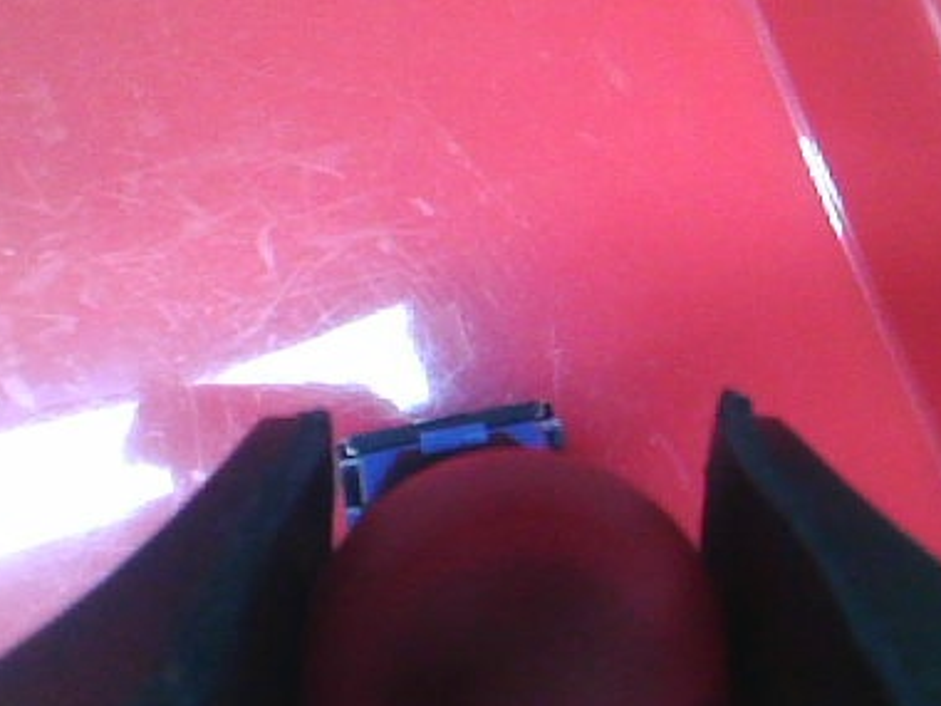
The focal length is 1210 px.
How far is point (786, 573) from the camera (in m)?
0.095
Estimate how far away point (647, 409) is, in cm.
17.9
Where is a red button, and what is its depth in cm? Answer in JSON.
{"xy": [521, 655], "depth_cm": 10.1}
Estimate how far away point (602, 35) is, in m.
0.190
